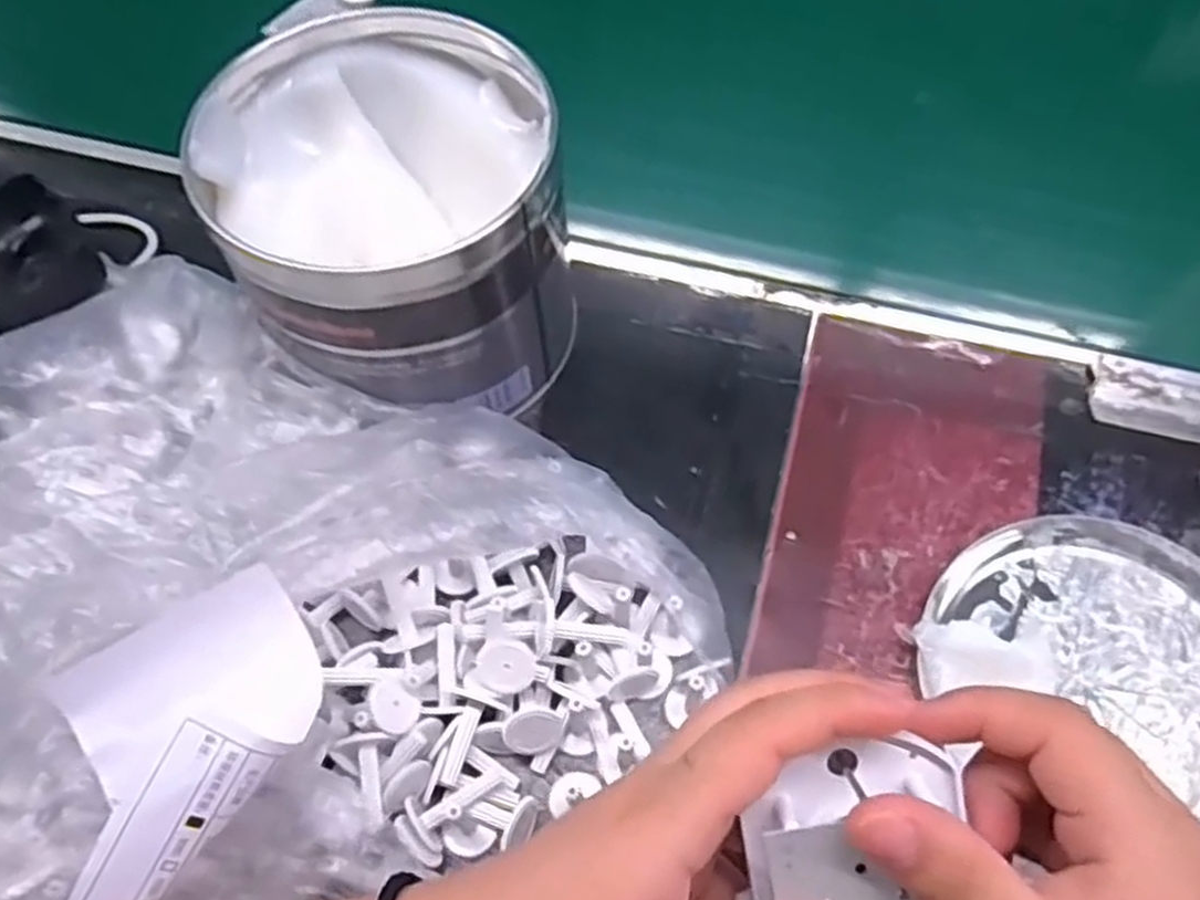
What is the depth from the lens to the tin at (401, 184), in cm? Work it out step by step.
Edges: (383, 4), (383, 400)
True span across the view ≈ 15.7 cm
Apparent span = 400 − 4 = 396 px
Focal length ≈ 880 px
Depth = focal length × true span / apparent span = 880 × 15.7 / 396 = 34.9 cm
